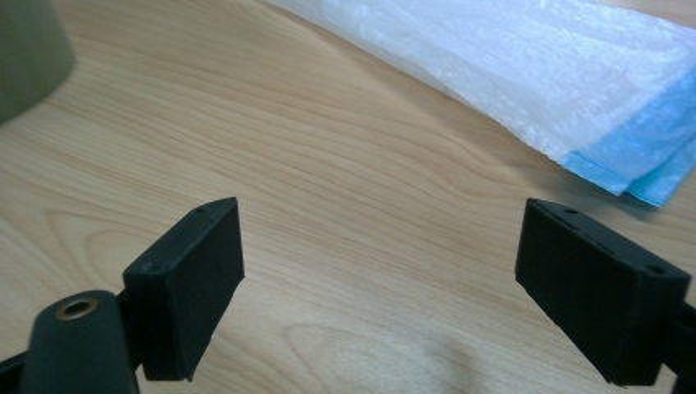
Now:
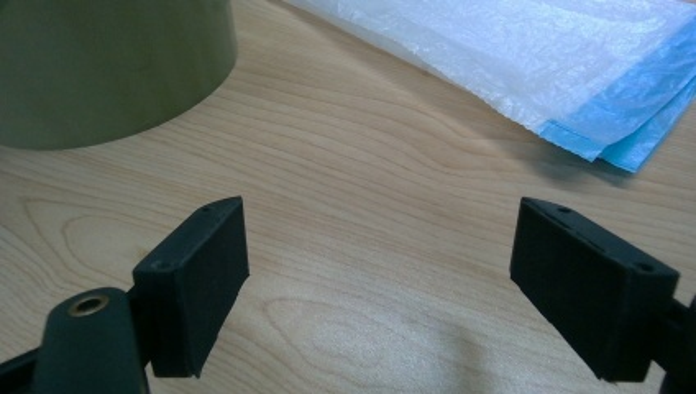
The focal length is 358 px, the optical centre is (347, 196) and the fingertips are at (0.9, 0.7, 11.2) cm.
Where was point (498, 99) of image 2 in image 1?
[521, 127]
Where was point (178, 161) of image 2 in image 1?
[200, 178]
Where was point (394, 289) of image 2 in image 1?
[416, 319]
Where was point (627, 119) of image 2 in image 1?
[652, 151]
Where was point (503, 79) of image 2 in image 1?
[525, 106]
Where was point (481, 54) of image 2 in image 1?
[503, 80]
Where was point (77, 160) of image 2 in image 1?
[102, 173]
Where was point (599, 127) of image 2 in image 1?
[624, 159]
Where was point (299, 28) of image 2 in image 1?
[321, 47]
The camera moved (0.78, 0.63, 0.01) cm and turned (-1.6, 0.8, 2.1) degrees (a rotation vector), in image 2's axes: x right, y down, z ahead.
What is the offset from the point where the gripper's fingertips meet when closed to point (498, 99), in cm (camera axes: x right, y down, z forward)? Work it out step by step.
Match in image 1: (521, 127)
Lens distortion: small
Corrected for the turn = (521, 127) rotated by (1.6, -0.8, -2.1) degrees = (513, 111)
Disparity in x = 513 - 498 = 15 px
Pixels from centre = 513 - 347 = 166 px
Depth = (focal length · move right - pixels from centre · move ahead) / disparity = (358 · 0.78 - 166 · 0.01) / 15 = (279.24 - 1.66) / 15 = 277.58 / 15 = 18.5 cm
Right of the camera = (x - centre x) · depth / focal length = (498 - 347) · 18.5 / 358 = 7.8 cm
Down from the camera = (y - centre y) · depth / focal length = (99 - 196) · 18.5 / 358 = -5.0 cm
Offset = (right, down, depth) - fingertips = (7.8, -5.0, 18.5) - (0.9, 0.7, 11.2) = (6.9, -5.7, 7.3) cm
Would closing now pinch that exact spot? no
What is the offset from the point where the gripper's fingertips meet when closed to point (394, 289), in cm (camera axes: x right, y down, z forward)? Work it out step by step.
Match in image 1: (416, 319)
Lens distortion: small
Corrected for the turn = (416, 319) rotated by (1.6, -0.8, -2.1) degrees = (414, 305)
Disparity in x = 414 - 394 = 20 px
Pixels from centre = 414 - 347 = 67 px
Depth = (focal length · move right - pixels from centre · move ahead) / disparity = (358 · 0.78 - 67 · 0.01) / 20 = (279.24 - 0.67) / 20 = 278.57 / 20 = 13.9 cm
Right of the camera = (x - centre x) · depth / focal length = (394 - 347) · 13.9 / 358 = 1.8 cm
Down from the camera = (y - centre y) · depth / focal length = (289 - 196) · 13.9 / 358 = 3.6 cm
Offset = (right, down, depth) - fingertips = (1.8, 3.6, 13.9) - (0.9, 0.7, 11.2) = (0.9, 2.9, 2.7) cm
Would closing now pinch that exact spot? no
